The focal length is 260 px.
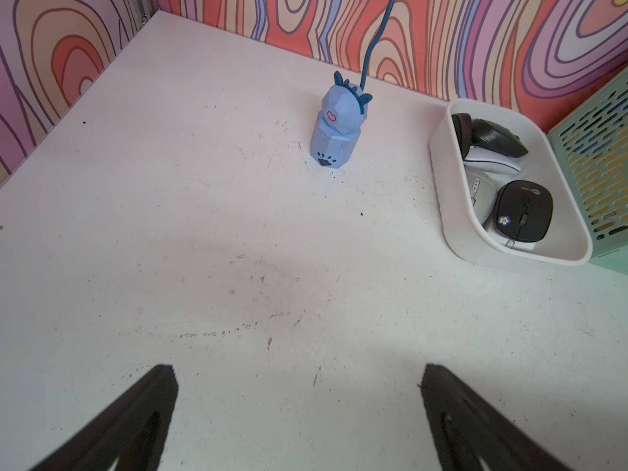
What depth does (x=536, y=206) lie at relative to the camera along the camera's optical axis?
14.02 inches

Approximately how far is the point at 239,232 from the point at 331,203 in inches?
5.07

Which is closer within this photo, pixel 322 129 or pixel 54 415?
pixel 54 415

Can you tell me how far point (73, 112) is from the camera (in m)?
0.329

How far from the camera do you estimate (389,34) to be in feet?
1.563

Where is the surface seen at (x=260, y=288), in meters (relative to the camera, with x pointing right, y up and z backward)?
(-0.060, -0.055, -0.290)

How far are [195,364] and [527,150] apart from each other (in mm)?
522

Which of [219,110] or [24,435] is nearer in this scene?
[24,435]

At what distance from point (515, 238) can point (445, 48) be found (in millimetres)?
345

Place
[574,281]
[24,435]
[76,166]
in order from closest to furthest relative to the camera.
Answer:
[24,435] < [76,166] < [574,281]

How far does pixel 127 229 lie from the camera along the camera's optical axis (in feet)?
0.930

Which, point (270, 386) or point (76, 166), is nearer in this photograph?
point (270, 386)

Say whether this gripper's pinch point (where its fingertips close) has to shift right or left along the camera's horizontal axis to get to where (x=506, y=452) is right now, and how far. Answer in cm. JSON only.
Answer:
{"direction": "right", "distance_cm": 5.0}

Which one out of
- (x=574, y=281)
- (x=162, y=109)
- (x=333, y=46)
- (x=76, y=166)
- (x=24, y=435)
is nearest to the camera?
(x=24, y=435)

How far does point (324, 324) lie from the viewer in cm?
29.0

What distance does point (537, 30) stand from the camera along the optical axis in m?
0.448

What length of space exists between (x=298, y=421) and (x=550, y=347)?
317 millimetres

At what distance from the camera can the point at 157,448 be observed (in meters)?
0.086

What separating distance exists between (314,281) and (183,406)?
0.168m

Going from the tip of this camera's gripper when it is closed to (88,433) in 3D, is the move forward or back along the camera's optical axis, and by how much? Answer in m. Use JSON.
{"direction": "back", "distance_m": 0.033}

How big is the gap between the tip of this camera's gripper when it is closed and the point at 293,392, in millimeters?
185

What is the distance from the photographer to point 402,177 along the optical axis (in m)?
0.410

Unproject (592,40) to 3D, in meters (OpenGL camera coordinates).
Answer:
(0.450, 0.297, -0.453)

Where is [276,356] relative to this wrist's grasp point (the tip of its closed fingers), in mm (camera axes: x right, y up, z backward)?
(-32, -65, -169)

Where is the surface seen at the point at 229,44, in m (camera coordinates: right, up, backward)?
(-0.154, 0.322, -0.462)

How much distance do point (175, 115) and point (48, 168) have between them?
0.163m

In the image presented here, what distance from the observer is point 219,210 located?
0.318 metres
